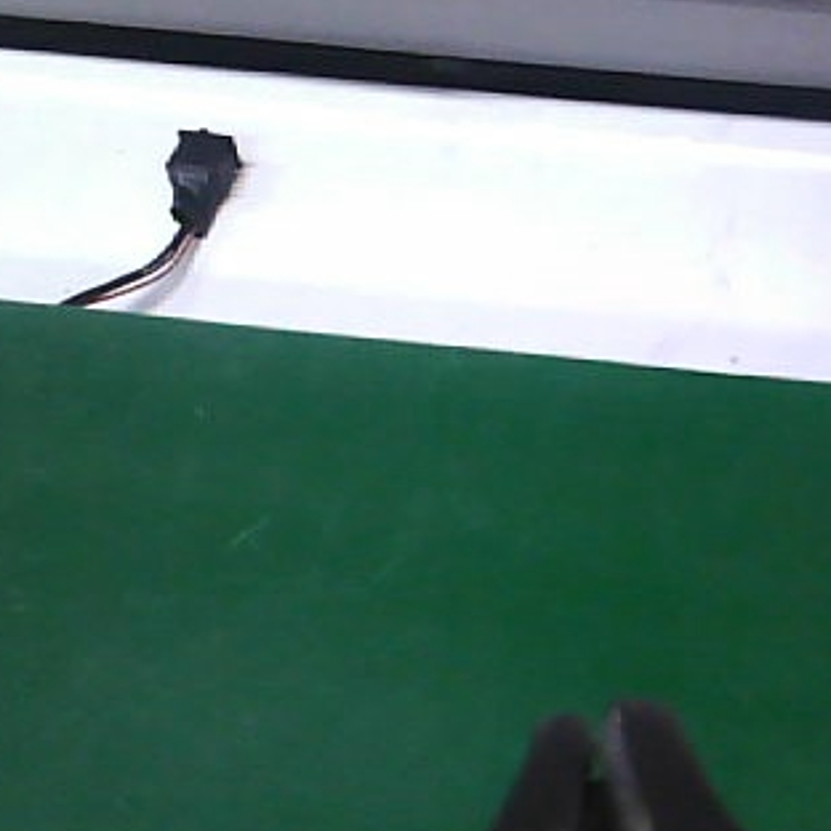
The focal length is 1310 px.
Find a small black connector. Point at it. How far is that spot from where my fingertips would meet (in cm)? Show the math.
Where the fingertips would meet: pixel (624, 816), depth ≈ 11.7 cm
Small black connector: pixel (206, 161), depth ≈ 47.1 cm
Ahead = object depth − fingertip depth = 47.1 − 11.7 = 35.4 cm
Right of the fingertips ≈ -14.1 cm
Down from the fingertips ≈ -13.8 cm
Distance = √(ahead² + right² + down²) = √(35.4² + (-14.1)² + (-13.8)²) = 40.5 cm
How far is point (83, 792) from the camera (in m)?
0.287
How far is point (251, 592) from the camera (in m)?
0.313
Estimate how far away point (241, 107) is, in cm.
50.5
